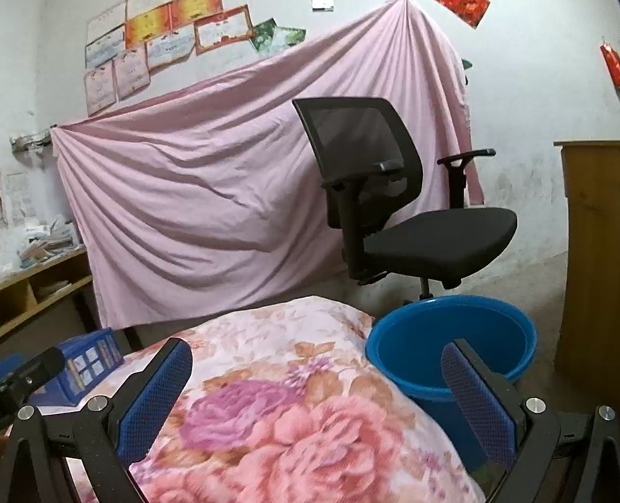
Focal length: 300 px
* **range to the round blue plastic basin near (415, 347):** 20 inches
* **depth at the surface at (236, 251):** 49 inches
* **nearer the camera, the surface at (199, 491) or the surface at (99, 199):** the surface at (199, 491)
